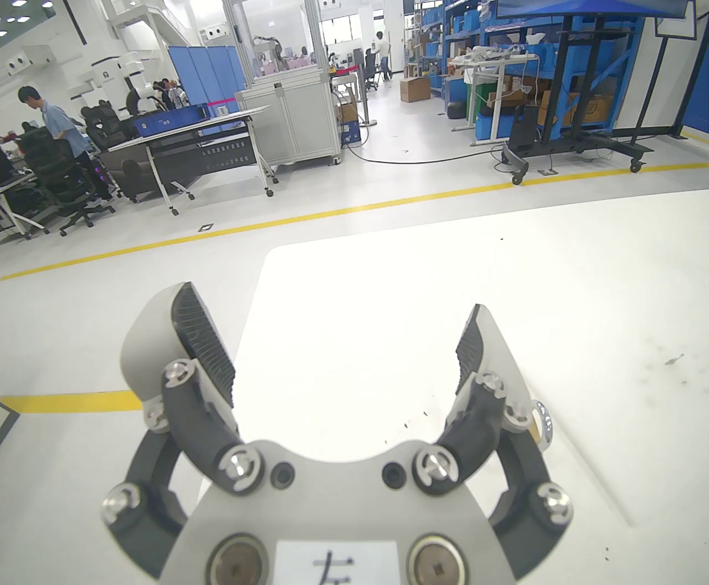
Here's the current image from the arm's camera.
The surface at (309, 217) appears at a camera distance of 2.15 m.
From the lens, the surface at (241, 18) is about 2.52 m away.
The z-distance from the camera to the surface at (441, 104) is 4.48 m.
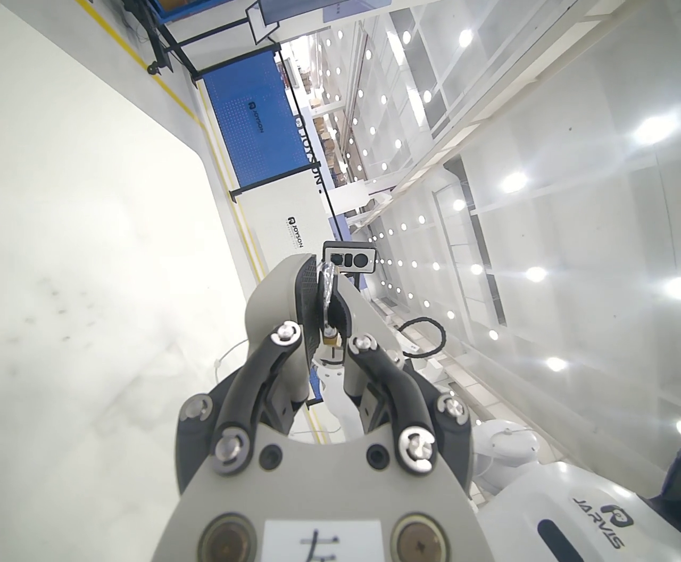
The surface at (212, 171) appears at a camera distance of 2.67 m.
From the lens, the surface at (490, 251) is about 5.01 m away.
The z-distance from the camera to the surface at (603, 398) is 3.61 m.
